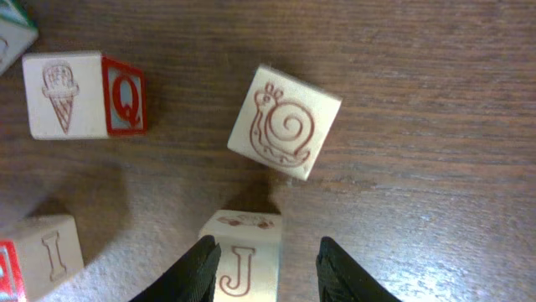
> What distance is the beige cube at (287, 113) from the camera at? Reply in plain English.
In this image, the depth of the beige cube at (287, 113) is roughly 3.6 inches.
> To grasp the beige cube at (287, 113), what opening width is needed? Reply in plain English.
The physical width of the beige cube at (287, 113) comes out to 1.2 inches.
